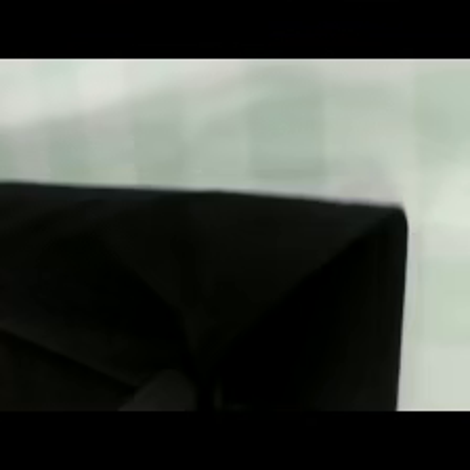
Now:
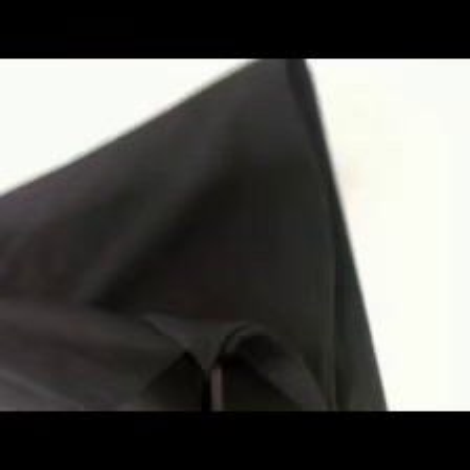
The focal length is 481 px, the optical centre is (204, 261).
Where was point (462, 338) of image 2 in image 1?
out of view
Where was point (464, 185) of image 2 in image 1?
out of view
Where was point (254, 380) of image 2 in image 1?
on the gripper
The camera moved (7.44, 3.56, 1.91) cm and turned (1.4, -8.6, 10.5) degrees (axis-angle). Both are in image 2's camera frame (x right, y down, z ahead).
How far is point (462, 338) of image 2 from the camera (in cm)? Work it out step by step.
Match in image 1: out of view, so can't triangulate
Estimated depth ≈ 17.7 cm
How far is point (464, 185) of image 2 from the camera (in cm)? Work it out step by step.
Match in image 1: out of view, so can't triangulate
Estimated depth ≈ 16.1 cm
